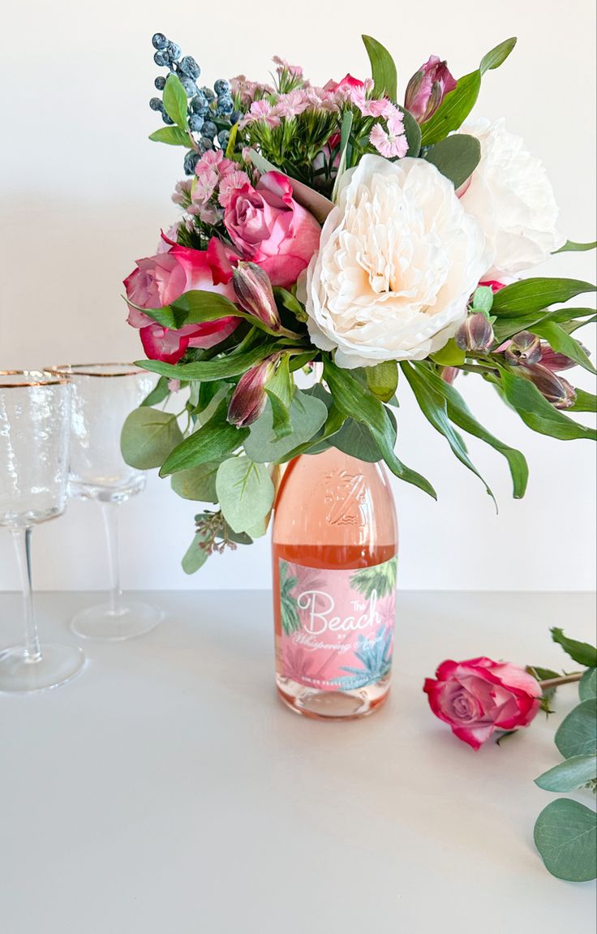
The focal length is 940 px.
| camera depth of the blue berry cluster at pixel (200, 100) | 62.1 centimeters |
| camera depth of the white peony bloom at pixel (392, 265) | 53.1 centimeters |
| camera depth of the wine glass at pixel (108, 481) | 82.4 centimeters |
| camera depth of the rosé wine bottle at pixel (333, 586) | 66.9 centimeters |
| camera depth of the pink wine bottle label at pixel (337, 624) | 67.4 centimeters |
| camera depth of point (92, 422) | 80.5 centimeters |
